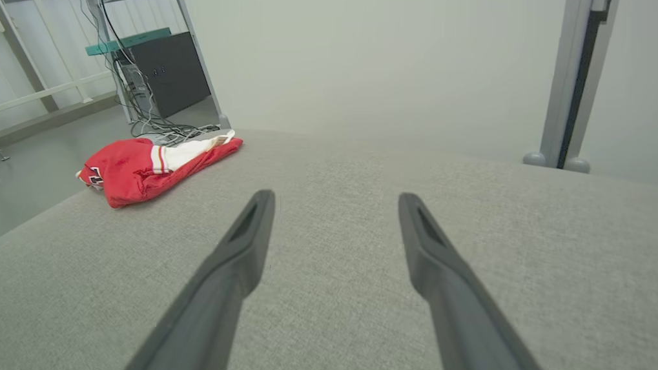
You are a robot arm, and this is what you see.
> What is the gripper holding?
nothing
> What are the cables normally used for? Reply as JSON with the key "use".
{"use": "carrying power or data between devices"}
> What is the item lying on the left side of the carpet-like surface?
a red and white garment
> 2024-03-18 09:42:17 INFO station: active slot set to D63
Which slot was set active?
D63
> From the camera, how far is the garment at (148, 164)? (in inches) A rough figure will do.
16 in
